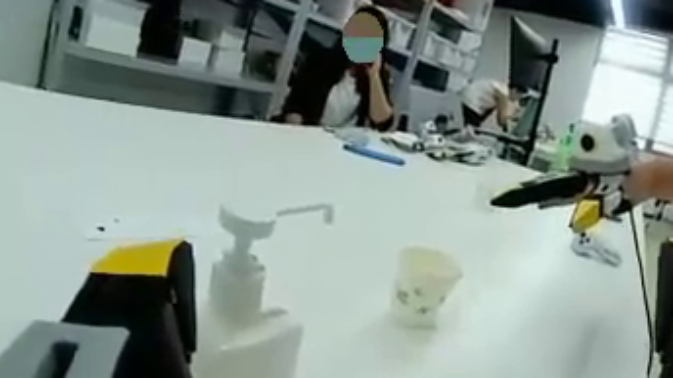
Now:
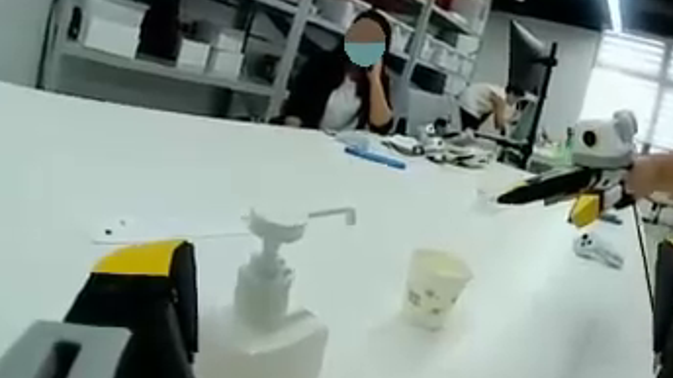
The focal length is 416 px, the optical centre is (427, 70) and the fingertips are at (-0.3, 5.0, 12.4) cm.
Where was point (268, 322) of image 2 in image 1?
[243, 319]
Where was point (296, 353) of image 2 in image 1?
[270, 350]
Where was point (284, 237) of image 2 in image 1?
[255, 234]
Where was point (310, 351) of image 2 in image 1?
[284, 348]
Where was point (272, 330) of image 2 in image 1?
[247, 326]
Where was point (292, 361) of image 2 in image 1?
[267, 358]
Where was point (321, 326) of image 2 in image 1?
[296, 323]
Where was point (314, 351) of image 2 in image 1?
[288, 348]
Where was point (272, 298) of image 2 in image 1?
[247, 295]
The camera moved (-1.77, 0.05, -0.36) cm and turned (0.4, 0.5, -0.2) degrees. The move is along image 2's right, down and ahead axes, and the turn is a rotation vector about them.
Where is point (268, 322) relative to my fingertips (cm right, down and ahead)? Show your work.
In image 1: (243, 319)
Lens distortion: too large to triangulate
Estimated depth ~ 18.6 cm
Right of the camera ~ -8.8 cm
Down from the camera ~ 13.9 cm
From the fingertips = (right, down, depth) - fingertips = (-8.8, 13.9, 18.6) - (-0.3, 5.0, 12.4) = (-8.5, 8.9, 6.2) cm
Between the fingers? no
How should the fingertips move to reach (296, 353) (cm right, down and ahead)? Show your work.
In image 1: (270, 350)
Lens distortion: too large to triangulate
Estimated depth ~ 19.2 cm
Right of the camera ~ -7.7 cm
Down from the camera ~ 16.5 cm
From the fingertips = (right, down, depth) - fingertips = (-7.7, 16.5, 19.2) - (-0.3, 5.0, 12.4) = (-7.4, 11.5, 6.8) cm
Between the fingers? no
